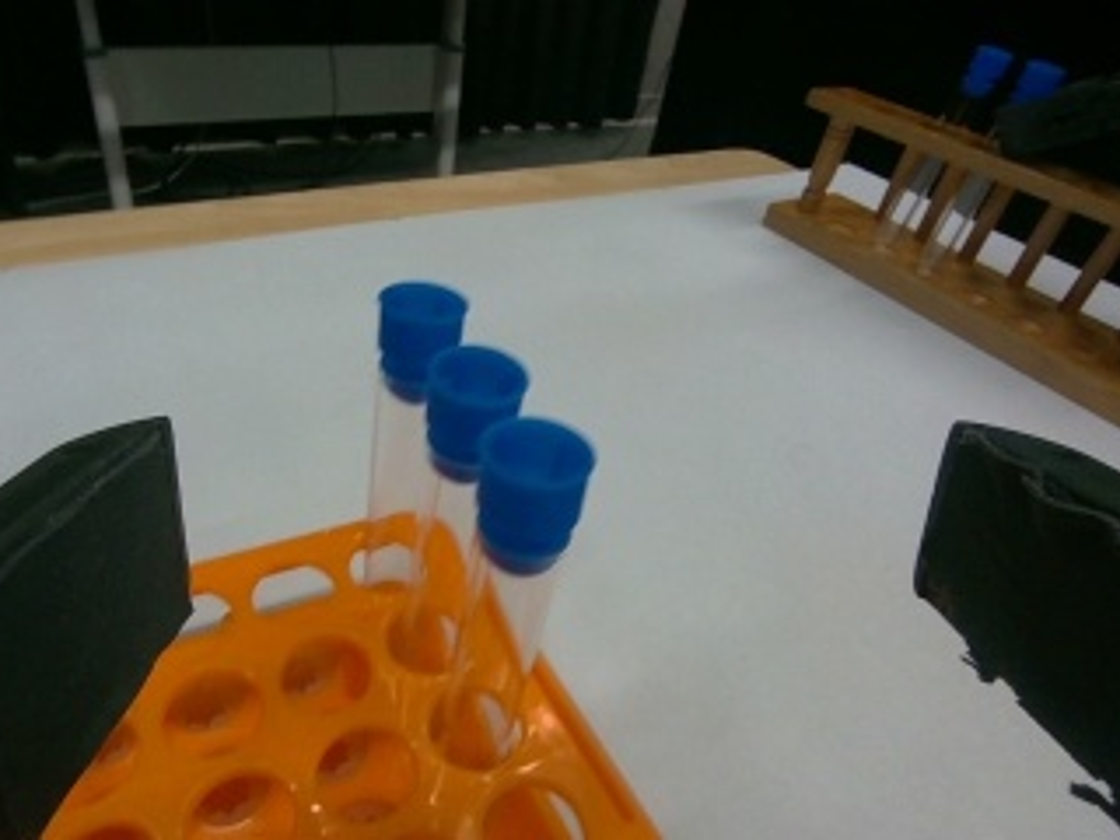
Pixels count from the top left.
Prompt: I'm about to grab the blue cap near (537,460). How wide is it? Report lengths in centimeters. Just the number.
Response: 1.5

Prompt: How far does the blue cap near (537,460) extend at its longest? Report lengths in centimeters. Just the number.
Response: 2.3

